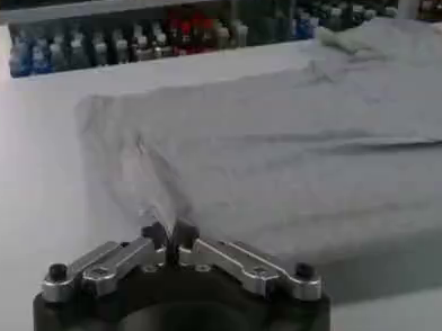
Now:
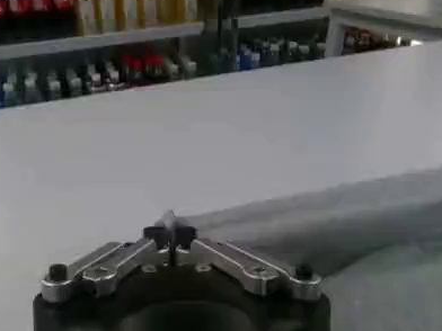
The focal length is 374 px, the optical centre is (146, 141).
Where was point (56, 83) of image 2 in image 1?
[102, 45]
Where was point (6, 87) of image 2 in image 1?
[53, 48]
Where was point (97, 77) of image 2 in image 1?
[144, 39]
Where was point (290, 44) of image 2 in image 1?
[354, 8]
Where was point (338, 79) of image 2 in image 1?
[412, 53]
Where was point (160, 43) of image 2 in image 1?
[211, 4]
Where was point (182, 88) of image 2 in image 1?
[232, 58]
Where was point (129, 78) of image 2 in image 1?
[176, 41]
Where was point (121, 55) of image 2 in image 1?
[169, 17]
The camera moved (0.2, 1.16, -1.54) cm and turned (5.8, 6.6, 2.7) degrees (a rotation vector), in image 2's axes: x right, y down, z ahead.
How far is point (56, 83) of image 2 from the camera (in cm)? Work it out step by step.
Same point in image 1: (102, 45)
Lens distortion: small
Corrected for the turn = (102, 45) rotated by (-5.8, -6.6, -2.7) degrees = (55, 86)
Parallax in y = 86 - 83 = 3 px, too small to triangulate
Depth: about 129.9 cm
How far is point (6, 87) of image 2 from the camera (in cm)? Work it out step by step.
Same point in image 1: (53, 48)
Lens distortion: small
Corrected for the turn = (53, 48) rotated by (-5.8, -6.6, -2.7) degrees = (4, 90)
Parallax in y = 90 - 87 = 3 px, too small to triangulate
Depth: about 124.8 cm
